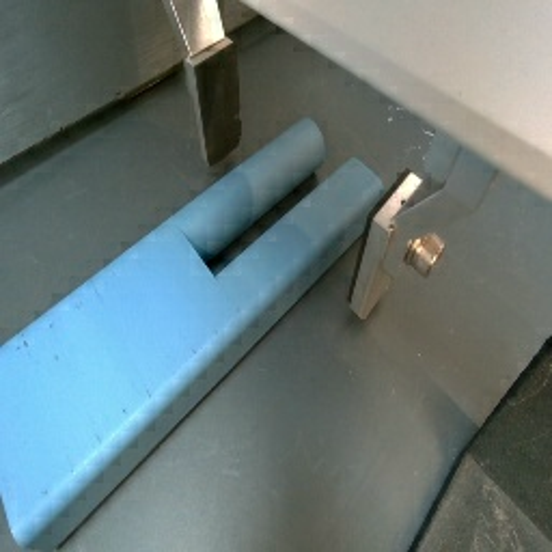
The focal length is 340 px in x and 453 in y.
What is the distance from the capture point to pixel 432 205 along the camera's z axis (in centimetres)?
9.4

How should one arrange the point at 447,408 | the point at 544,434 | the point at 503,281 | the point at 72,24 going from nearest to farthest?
the point at 544,434 < the point at 447,408 < the point at 503,281 < the point at 72,24

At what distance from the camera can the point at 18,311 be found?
5.40 inches

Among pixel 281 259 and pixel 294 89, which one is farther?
pixel 294 89

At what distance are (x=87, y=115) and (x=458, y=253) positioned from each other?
0.19 metres

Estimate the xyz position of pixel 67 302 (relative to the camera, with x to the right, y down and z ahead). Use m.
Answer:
(-0.070, 0.007, 0.115)

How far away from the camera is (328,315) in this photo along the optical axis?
0.445 ft

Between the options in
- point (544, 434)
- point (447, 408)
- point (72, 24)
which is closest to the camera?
point (544, 434)

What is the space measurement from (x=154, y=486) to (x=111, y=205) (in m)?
0.10

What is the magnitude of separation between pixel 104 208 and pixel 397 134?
0.16 meters

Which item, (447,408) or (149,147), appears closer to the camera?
(447,408)

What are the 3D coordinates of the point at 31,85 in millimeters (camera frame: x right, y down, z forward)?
(-120, -72, 168)

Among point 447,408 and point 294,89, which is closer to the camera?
point 447,408

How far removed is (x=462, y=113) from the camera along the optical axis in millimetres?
62

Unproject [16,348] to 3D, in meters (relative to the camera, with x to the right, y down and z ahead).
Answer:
(-0.082, 0.018, 0.108)

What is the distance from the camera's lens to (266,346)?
13.0cm

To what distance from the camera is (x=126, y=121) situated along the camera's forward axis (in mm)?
191

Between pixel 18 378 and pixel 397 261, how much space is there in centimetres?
12.4

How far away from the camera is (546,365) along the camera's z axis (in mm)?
94

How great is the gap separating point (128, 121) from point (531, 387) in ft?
0.67

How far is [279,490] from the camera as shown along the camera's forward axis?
108 mm

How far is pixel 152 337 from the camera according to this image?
110 millimetres

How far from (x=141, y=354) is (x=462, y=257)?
0.14m
